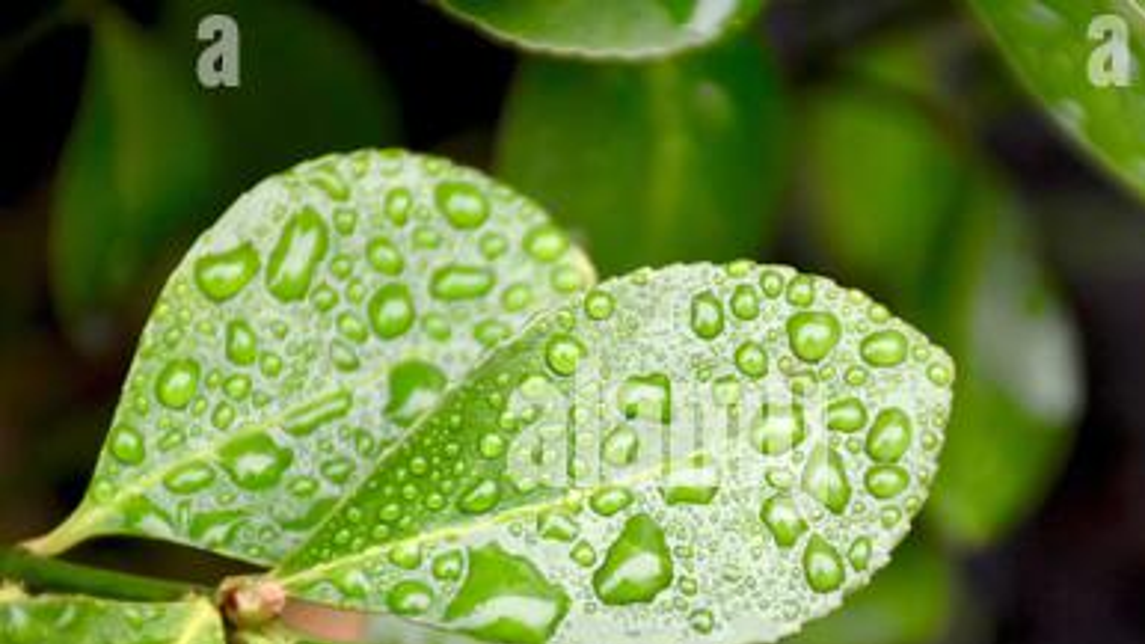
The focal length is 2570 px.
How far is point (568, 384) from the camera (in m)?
0.169
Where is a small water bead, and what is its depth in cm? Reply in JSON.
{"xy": [298, 256], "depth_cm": 18.2}
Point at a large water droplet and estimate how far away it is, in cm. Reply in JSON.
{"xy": [636, 565], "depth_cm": 16.6}
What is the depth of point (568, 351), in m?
0.169
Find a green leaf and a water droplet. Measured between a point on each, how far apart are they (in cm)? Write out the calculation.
Green leaf: pixel (651, 470), depth ≈ 16.8 cm
Water droplet: pixel (505, 600), depth ≈ 16.7 cm
Gap across the image ≈ 1.3 cm
Depth gap = 16.8 - 16.7 = 0.1 cm
Total distance = √(gap across the image² + depth gap²) = √(1.3² + 0.1²) = 1.3 cm
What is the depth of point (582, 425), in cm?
16.9
